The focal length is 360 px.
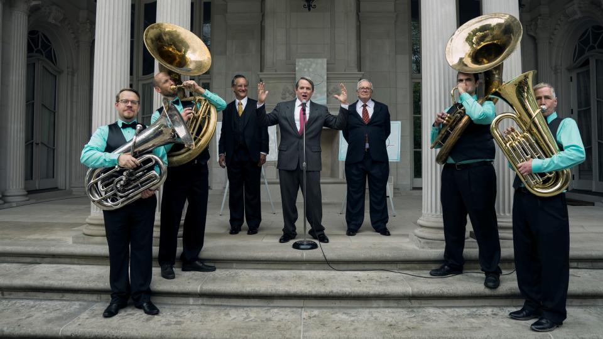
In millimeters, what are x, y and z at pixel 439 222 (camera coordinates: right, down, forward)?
(1517, 584, 3990)

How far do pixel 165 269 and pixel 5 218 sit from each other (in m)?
4.65

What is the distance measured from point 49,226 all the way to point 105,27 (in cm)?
301

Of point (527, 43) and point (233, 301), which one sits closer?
point (233, 301)

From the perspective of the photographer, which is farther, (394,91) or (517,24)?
(394,91)

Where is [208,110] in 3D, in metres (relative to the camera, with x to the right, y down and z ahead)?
(-0.89, -0.56, 3.45)

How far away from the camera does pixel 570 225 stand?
5391 mm

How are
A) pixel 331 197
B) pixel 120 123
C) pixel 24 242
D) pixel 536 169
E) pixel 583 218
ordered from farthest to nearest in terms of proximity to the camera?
pixel 331 197, pixel 583 218, pixel 24 242, pixel 120 123, pixel 536 169

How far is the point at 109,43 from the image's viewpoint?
175 inches

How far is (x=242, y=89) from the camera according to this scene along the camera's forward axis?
4.64 metres

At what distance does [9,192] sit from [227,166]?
6.21 meters

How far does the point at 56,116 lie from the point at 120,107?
351 inches

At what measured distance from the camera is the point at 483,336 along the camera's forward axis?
2586 millimetres

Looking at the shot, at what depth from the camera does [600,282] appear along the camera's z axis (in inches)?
131

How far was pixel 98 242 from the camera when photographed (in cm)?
410

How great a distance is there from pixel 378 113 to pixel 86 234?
3901 mm

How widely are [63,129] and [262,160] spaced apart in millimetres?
8144

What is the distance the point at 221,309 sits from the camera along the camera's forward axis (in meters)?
3.12

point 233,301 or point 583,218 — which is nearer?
point 233,301

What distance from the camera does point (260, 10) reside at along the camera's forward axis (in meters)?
10.1

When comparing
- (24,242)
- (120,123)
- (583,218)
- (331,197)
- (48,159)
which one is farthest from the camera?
(48,159)

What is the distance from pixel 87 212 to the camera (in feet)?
22.2

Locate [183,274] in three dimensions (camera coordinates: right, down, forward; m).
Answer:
(-1.15, 1.03, 3.54)
